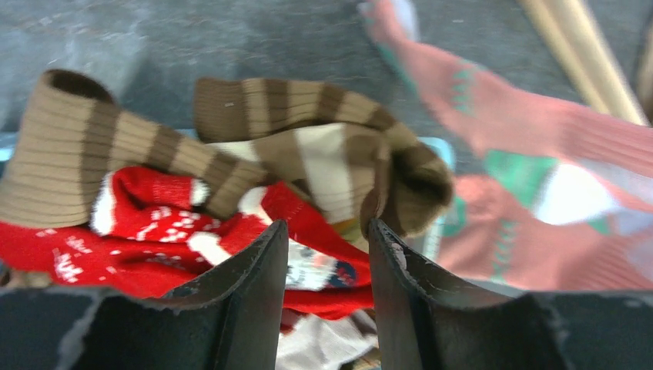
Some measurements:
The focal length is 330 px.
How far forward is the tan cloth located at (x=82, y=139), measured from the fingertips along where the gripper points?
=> 0.9 inches or so.
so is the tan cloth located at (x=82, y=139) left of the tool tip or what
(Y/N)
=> Y
